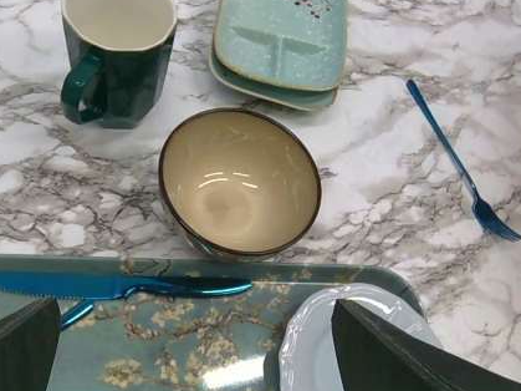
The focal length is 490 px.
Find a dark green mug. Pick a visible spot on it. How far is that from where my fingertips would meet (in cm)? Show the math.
Where the fingertips would meet: pixel (195, 311), depth: about 14.9 cm
Dark green mug: pixel (119, 13), depth: about 36.2 cm
Ahead = object depth - fingertip depth = 36.2 - 14.9 = 21.3 cm
Right of the fingertips: about -6.5 cm
Down from the fingertips: about -19.5 cm
Straight-line distance = sqrt(ahead^2 + right^2 + down^2) = sqrt(21.3^2 + (-6.5)^2 + (-19.5)^2) = 29.6 cm
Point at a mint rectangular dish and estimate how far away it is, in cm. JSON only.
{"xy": [282, 8], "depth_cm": 51.8}
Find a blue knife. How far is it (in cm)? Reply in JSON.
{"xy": [70, 287], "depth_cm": 37.4}
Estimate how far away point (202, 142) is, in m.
0.399
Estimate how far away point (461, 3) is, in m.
0.632
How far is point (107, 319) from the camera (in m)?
0.373
